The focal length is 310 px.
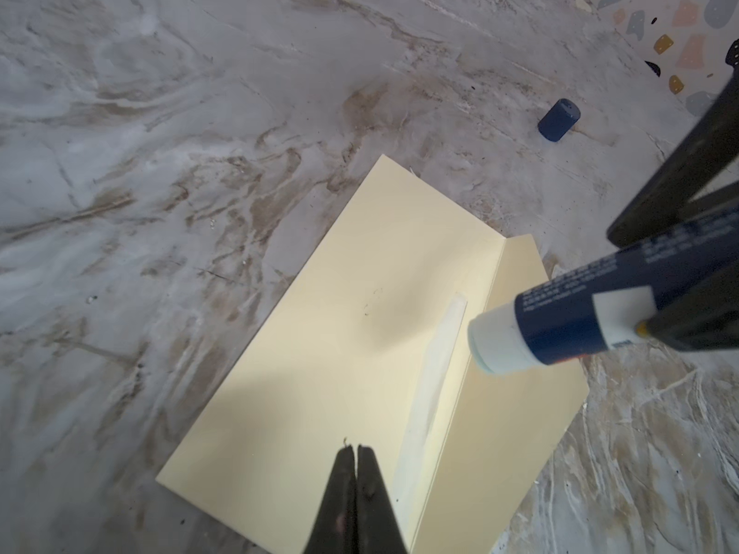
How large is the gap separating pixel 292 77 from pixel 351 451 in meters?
0.247

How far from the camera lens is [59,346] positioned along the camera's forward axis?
0.416ft

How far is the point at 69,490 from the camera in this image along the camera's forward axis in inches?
4.31

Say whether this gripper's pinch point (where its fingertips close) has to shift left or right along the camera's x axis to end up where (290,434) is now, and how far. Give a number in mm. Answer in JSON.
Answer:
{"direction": "left", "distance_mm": 33}

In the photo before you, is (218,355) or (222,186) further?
(222,186)

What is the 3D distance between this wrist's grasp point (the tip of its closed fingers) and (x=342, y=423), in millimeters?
59

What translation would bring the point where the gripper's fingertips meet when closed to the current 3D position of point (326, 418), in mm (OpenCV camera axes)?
(-17, 10, 56)

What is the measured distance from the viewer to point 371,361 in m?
0.166

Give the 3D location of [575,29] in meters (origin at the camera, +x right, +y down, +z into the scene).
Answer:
(0.281, -0.316, 0.452)

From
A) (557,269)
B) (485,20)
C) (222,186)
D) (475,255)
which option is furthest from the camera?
(485,20)

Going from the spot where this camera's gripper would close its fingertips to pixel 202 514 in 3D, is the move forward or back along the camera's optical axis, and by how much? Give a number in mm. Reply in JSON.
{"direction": "forward", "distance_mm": 27}

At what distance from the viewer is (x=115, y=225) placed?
0.155m

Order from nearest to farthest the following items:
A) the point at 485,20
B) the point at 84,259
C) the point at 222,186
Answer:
the point at 84,259, the point at 222,186, the point at 485,20

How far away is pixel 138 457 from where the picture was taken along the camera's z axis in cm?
12.0

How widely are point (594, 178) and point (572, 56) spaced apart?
201 mm

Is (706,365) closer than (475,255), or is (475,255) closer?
(475,255)

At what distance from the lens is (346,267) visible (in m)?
0.185

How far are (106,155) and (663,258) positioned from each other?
243mm

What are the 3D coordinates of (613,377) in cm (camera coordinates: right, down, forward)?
(16.7, 6.5, 21.5)

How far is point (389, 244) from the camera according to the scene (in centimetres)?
20.2

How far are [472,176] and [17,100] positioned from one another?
289mm

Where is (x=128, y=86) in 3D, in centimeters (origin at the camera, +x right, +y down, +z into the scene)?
(-14.9, -11.0, 19.2)

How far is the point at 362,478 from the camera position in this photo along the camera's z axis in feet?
0.249

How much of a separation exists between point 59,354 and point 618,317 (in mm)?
204

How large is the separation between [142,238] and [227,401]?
90mm

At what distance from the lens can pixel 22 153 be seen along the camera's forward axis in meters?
0.155
